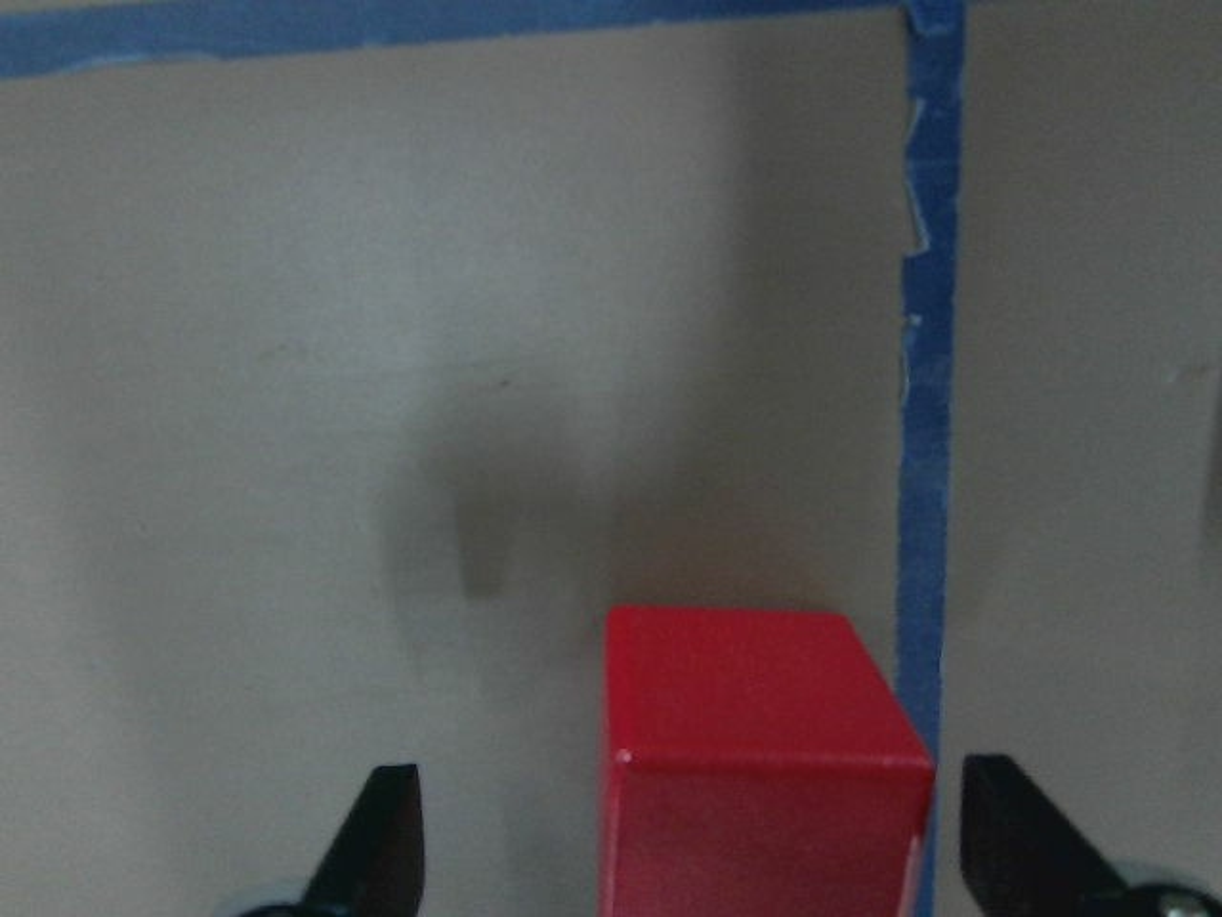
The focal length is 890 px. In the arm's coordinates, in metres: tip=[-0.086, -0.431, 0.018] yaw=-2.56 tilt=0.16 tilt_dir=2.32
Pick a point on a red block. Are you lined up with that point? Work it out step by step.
Red block: pixel (770, 772)
Going straight down, the gripper lands at: (684, 779)
Gap right in the image ≈ 0.012 m
Gap up in the image ≈ 0.016 m
Image right, in the arm's axes = (cos(yaw), sin(yaw)) = (cos(-2.56), sin(-2.56)) = (-0.836, -0.549)
Image up, in the arm's axes = (-sin(yaw), cos(yaw)) = (0.549, -0.836)
Move = gap right × image right + gap up × image up = 0.012 × (-0.836, -0.549) + 0.016 × (0.549, -0.836) = (-0.001, -0.020) m
New position = tip + move = (-0.086, -0.431) + (-0.001, -0.020) = (-0.087, -0.451) m
Distance to move = √((-0.001)² + (-0.020)²) = 0.02002 m
Lined up (within 0.02 m)? 0.02002 ≥ 0.02, so no
